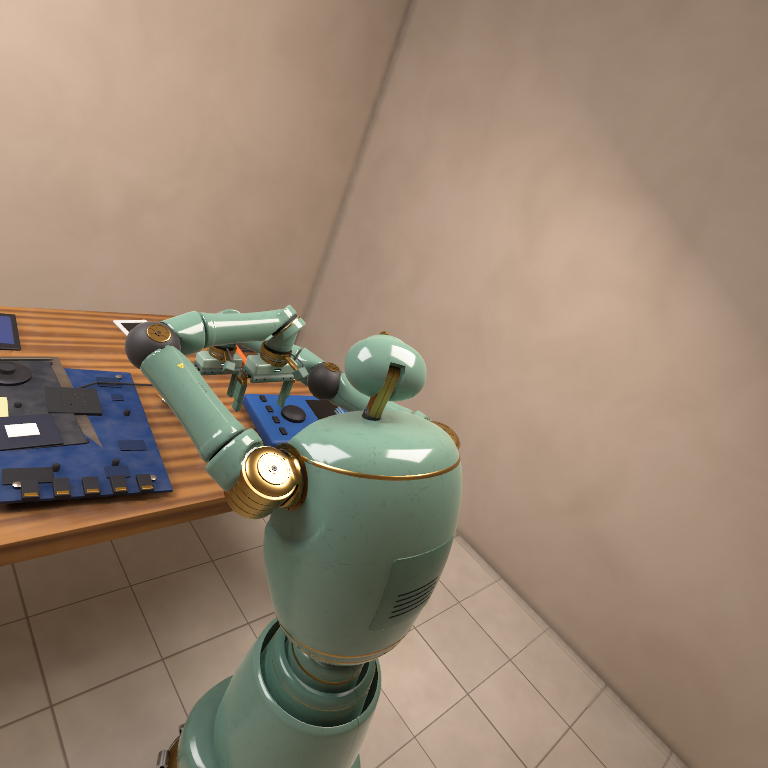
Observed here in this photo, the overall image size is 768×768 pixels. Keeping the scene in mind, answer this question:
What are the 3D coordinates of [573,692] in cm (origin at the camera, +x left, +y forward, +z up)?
(-77.1, 209.2, -125.5)

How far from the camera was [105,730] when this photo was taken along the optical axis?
54.63 inches

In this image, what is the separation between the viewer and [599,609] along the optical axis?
2202 mm

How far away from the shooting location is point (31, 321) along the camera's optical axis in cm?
162.9

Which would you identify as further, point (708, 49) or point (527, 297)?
point (527, 297)

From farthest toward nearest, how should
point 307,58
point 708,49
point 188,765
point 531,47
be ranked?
point 307,58
point 531,47
point 708,49
point 188,765

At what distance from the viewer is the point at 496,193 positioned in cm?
246.8

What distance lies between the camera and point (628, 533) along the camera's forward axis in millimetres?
2105

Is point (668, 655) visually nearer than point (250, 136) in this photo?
Yes

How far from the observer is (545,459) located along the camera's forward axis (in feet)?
7.702

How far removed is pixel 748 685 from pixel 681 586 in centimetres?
36.6

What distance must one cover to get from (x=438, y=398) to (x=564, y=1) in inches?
73.54

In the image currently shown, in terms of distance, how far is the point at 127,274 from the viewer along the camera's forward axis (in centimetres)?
263.9

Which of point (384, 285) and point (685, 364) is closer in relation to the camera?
point (685, 364)

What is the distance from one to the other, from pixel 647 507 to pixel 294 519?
1667 millimetres

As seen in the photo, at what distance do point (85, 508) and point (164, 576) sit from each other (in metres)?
0.881

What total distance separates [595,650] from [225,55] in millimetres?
3134

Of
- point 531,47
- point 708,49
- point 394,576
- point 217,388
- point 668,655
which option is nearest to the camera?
point 394,576

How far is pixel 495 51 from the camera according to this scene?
96.08 inches

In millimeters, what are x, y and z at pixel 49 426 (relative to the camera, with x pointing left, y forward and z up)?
(794, 1220, -101)

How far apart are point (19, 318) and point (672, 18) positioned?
8.279 ft

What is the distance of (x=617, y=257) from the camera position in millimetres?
2090

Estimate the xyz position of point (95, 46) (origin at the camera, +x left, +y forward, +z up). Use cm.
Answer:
(115.6, 206.1, 135.3)
